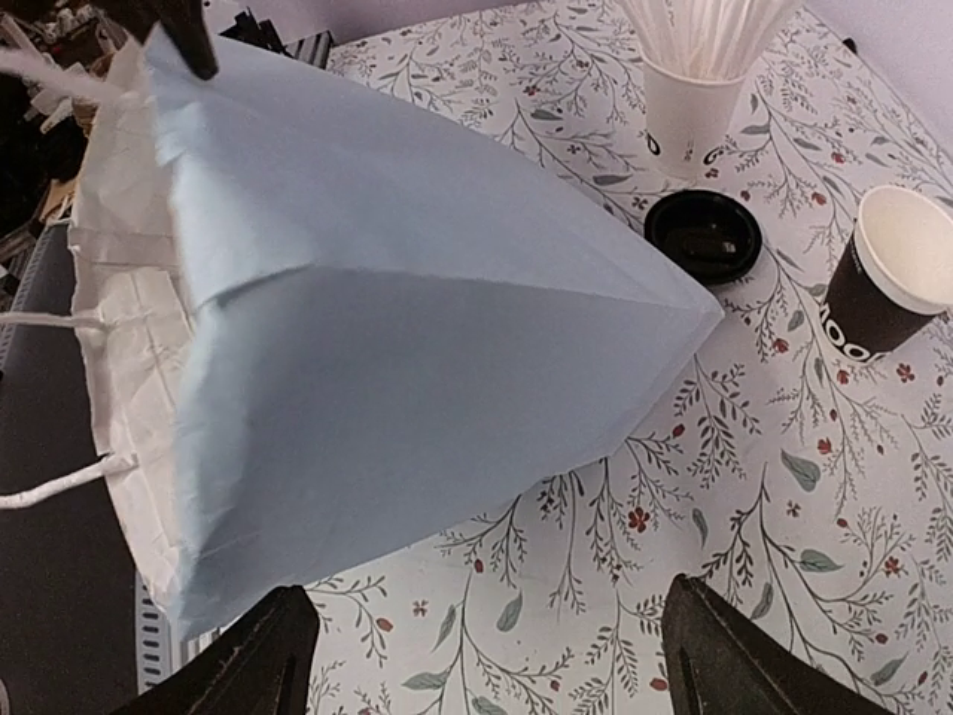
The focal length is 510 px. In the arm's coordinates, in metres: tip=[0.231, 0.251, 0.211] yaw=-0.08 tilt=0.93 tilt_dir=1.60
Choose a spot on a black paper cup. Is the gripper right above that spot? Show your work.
Black paper cup: at (891, 283)
Spot straight below the gripper: (537, 603)
Offset right in the image ≈ 0.213 m
Offset up in the image ≈ 0.131 m
Image right, in the arm's axes = (cos(yaw), sin(yaw)) = (cos(-0.08), sin(-0.08)) = (0.997, -0.080)
Image up, in the arm's axes = (-sin(yaw), cos(yaw)) = (0.080, 0.997)
Move = offset right × image right + offset up × image up = 0.213 × (0.997, -0.080) + 0.131 × (0.080, 0.997) = (0.223, 0.114) m
Goal = tip + move = (0.231, 0.251) + (0.223, 0.114) = (0.454, 0.365) m
Distance to move = √(0.223² + 0.114²) = 0.250 m
Lined up (within 0.02 m)? 0.250 ≥ 0.02, so no
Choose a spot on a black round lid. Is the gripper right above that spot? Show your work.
Black round lid: at (703, 230)
Spot straight below the gripper: (537, 603)
Offset right in the image ≈ 0.150 m
Offset up in the image ≈ 0.255 m
Image right, in the arm's axes = (cos(yaw), sin(yaw)) = (cos(-0.08), sin(-0.08)) = (0.997, -0.080)
Image up, in the arm's axes = (-sin(yaw), cos(yaw)) = (0.080, 0.997)
Move = offset right × image right + offset up × image up = 0.150 × (0.997, -0.080) + 0.255 × (0.080, 0.997) = (0.170, 0.242) m
Goal = tip + move = (0.231, 0.251) + (0.170, 0.242) = (0.401, 0.493) m
Distance to move = √(0.170² + 0.242²) = 0.296 m
Lined up (within 0.02 m)? 0.296 ≥ 0.02, so no
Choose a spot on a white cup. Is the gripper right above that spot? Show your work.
White cup: at (690, 112)
Spot straight below the gripper: (537, 603)
Offset right in the image ≈ 0.144 m
Offset up in the image ≈ 0.309 m
Image right, in the arm's axes = (cos(yaw), sin(yaw)) = (cos(-0.08), sin(-0.08)) = (0.997, -0.080)
Image up, in the arm's axes = (-sin(yaw), cos(yaw)) = (0.080, 0.997)
Move = offset right × image right + offset up × image up = 0.144 × (0.997, -0.080) + 0.309 × (0.080, 0.997) = (0.168, 0.297) m
Goal = tip + move = (0.231, 0.251) + (0.168, 0.297) = (0.399, 0.548) m
Distance to move = √(0.168² + 0.297²) = 0.341 m
Lined up (within 0.02 m)? 0.341 ≥ 0.02, so no
